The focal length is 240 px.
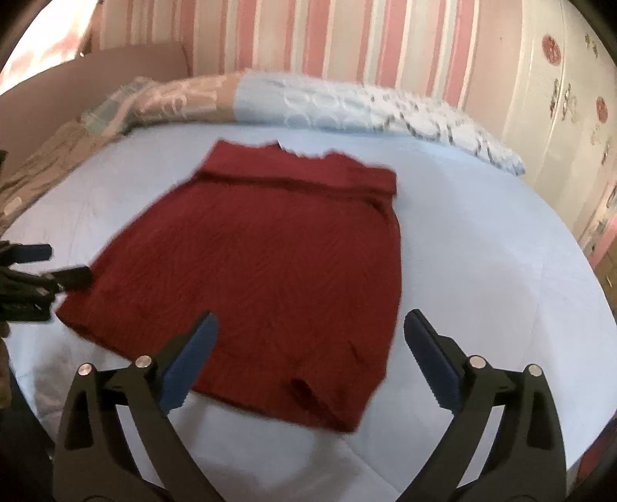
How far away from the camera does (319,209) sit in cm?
36.4

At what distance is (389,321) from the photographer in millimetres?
207

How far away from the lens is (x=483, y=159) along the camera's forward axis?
0.717 meters

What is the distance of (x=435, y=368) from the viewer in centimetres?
7.6

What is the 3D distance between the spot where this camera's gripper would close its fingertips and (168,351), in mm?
79

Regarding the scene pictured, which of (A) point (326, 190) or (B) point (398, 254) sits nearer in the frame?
(B) point (398, 254)

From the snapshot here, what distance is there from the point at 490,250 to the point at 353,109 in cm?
62.0

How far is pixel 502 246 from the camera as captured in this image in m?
0.353

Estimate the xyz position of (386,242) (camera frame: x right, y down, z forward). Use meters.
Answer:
(0.105, -0.005, 0.311)

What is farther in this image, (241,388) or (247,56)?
(247,56)

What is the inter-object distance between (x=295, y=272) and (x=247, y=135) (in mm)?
567

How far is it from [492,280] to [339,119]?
668 mm

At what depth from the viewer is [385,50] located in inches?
45.43

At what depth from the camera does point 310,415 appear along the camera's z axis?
0.146 meters

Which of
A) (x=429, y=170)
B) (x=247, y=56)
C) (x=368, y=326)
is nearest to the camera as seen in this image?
(x=368, y=326)

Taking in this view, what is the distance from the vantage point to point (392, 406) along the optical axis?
0.164 meters

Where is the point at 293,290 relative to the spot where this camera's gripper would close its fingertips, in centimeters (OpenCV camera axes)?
(-1.7, 0.9, 11.5)

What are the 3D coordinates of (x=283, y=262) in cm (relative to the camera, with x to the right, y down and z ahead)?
(-2.9, 1.9, 27.3)

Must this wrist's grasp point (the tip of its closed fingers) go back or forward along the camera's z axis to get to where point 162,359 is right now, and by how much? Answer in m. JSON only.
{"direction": "back", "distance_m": 0.063}

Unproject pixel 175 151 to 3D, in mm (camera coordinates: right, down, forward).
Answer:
(-373, -264, 552)

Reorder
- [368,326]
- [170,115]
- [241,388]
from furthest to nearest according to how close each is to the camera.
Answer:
[170,115], [368,326], [241,388]

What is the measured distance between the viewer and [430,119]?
0.724 meters

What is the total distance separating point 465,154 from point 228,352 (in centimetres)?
95.4

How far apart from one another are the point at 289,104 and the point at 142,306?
753mm

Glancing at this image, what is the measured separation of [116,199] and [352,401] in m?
0.524

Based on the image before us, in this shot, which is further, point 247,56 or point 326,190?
point 247,56

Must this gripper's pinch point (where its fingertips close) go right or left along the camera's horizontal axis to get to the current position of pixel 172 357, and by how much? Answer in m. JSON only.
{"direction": "left", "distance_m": 0.050}
